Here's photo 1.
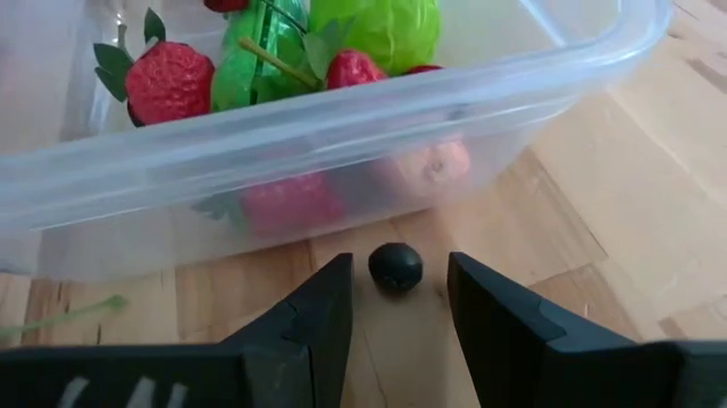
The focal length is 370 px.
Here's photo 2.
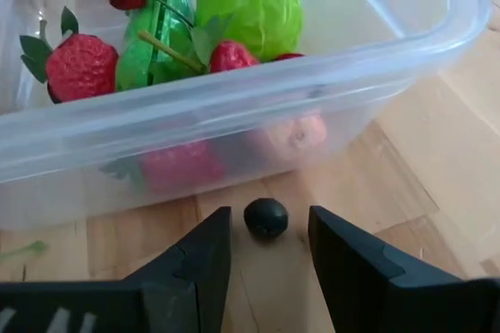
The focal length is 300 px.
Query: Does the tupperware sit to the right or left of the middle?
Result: Right
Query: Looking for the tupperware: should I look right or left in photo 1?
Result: Right
